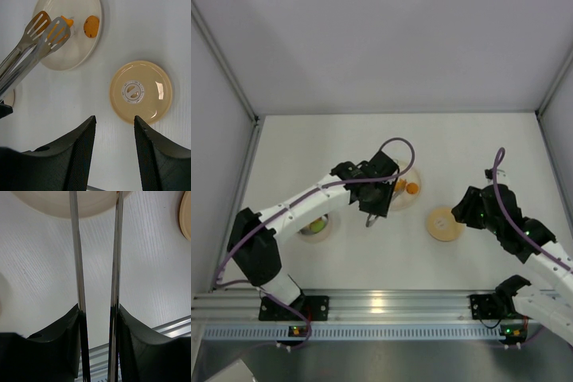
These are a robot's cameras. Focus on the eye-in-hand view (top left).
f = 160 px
**Question:** fingers to the tan lid at <141, 92> how far
(in m) Round it.
**Answer:** 0.14 m

